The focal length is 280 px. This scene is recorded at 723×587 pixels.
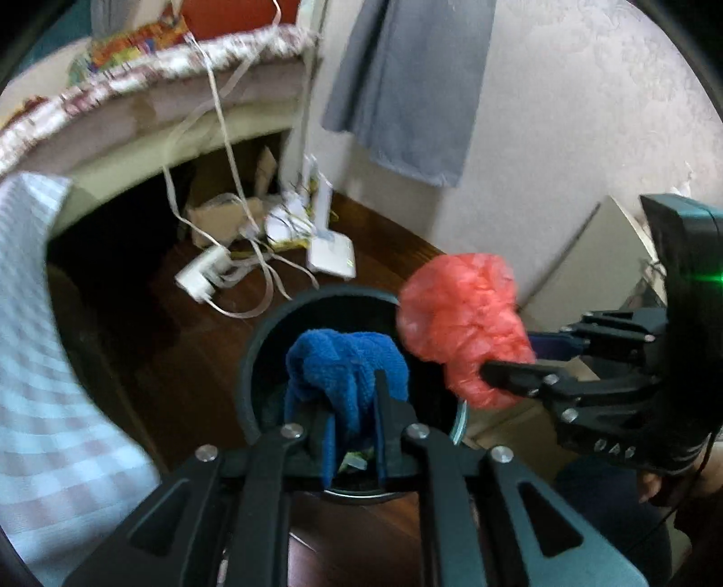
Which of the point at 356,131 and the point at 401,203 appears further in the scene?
the point at 401,203

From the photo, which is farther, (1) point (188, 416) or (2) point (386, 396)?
(1) point (188, 416)

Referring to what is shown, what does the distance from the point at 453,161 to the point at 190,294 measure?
1.871 feet

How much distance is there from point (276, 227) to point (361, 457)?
0.593m

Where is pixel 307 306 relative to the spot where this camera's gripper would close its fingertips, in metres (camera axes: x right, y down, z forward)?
(-0.054, -0.037, 0.189)

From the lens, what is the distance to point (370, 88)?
15.03 inches

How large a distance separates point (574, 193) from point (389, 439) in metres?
0.597

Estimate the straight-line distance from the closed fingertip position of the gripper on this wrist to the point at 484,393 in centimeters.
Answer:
8.2

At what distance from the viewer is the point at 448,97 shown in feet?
0.999

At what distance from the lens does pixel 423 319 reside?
0.582ft

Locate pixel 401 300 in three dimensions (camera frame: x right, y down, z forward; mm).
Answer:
(34, -5, 192)

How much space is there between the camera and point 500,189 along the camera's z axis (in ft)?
1.623

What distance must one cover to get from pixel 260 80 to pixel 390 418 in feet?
2.300

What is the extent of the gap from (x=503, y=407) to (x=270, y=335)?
9.22 inches

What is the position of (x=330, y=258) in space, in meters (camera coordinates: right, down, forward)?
(-0.057, -0.119, 0.654)

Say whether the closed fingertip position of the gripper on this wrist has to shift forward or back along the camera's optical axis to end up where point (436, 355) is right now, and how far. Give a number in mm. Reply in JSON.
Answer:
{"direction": "forward", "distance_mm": 34}

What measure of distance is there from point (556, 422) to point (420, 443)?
0.076 m

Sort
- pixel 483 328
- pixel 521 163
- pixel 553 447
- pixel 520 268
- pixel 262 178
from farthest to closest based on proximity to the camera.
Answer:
pixel 262 178
pixel 520 268
pixel 521 163
pixel 553 447
pixel 483 328

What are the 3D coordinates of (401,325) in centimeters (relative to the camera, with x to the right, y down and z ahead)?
(3.3, 1.2, 19.0)

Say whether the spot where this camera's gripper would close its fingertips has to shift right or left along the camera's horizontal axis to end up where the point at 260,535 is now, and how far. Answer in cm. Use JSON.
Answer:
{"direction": "left", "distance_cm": 1.8}

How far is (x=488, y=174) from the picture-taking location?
492 millimetres

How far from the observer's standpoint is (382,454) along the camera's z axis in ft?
0.228

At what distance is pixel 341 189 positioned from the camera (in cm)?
77.9

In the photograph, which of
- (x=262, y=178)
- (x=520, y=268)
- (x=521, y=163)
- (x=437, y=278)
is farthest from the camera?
(x=262, y=178)

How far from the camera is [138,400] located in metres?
0.393

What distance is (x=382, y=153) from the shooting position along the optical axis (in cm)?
42.1

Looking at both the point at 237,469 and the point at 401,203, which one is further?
the point at 401,203
